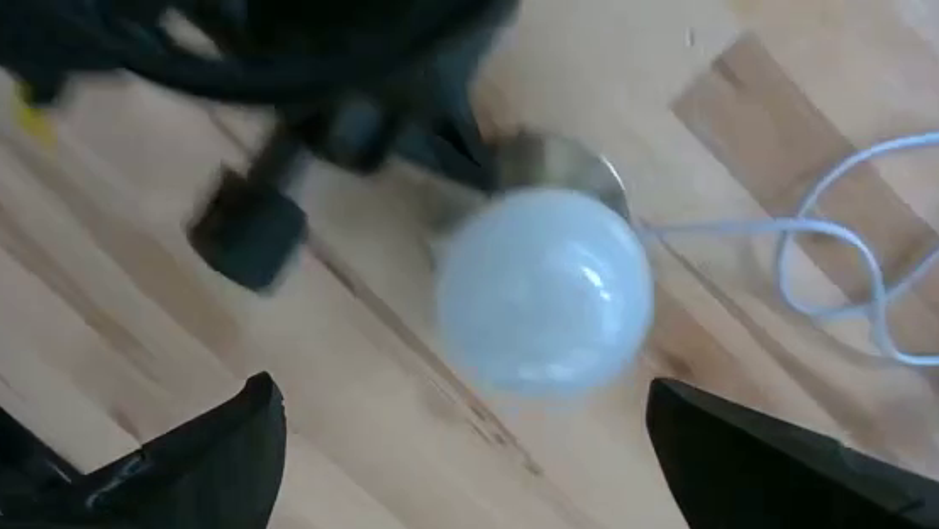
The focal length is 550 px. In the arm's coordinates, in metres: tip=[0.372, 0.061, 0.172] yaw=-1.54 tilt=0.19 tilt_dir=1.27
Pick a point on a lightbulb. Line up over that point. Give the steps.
Lightbulb: pixel (543, 292)
Where the gripper would land: (485, 325)
Error right in the picture ≈ 0.014 m
Error up in the picture ≈ 0.011 m
Picture right, in the arm's axes = (cos(yaw), sin(yaw)) = (cos(-1.54), sin(-1.54)) = (0.031, -1.000)
Picture up, in the arm's axes = (-sin(yaw), cos(yaw)) = (1.000, 0.031)
Move = error right × picture right + error up × picture up = 0.014 × (0.031, -1.000) + 0.011 × (1.000, 0.031) = (0.011, -0.014) m
New position = tip + move = (0.372, 0.061) + (0.011, -0.014) = (0.383, 0.047) m
Distance to move = √(0.011² + (-0.014)²) = 0.018 m
Lined up already (within 0.02 m)? 0.018 < 0.02, so yes
